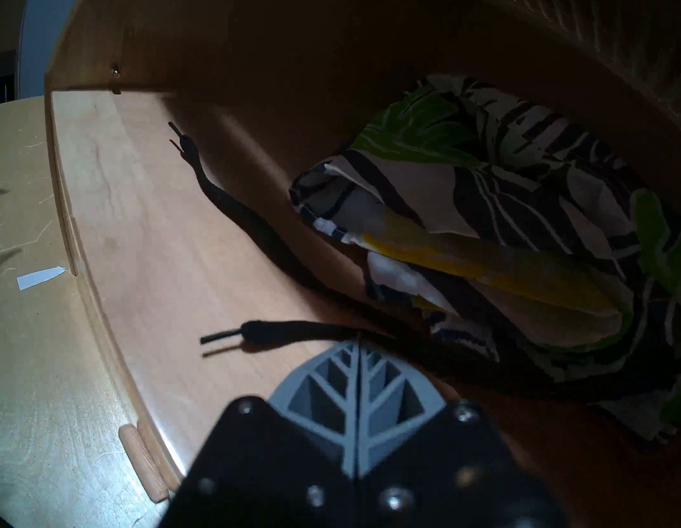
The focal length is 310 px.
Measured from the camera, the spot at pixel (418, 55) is 27 cm away.
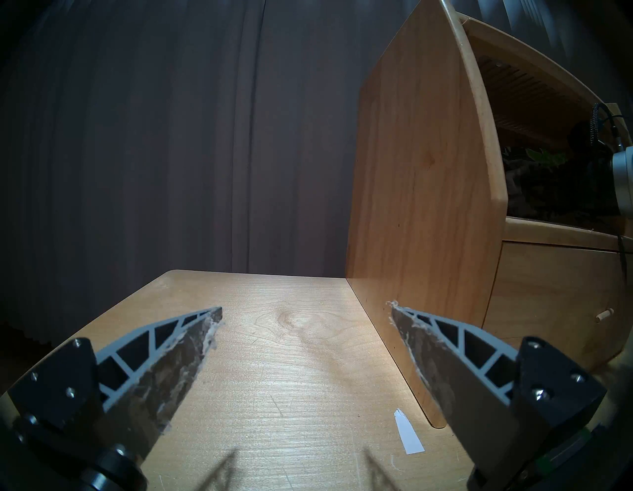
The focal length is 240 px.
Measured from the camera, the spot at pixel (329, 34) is 88 cm away.
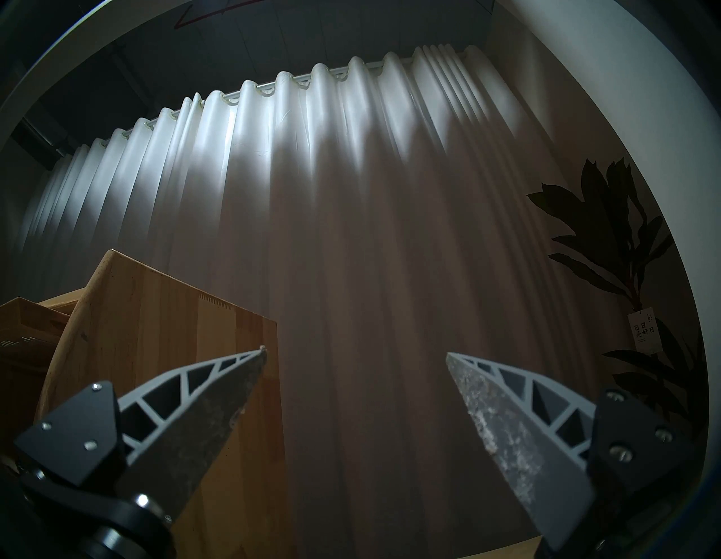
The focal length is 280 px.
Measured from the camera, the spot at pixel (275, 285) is 107 cm away.
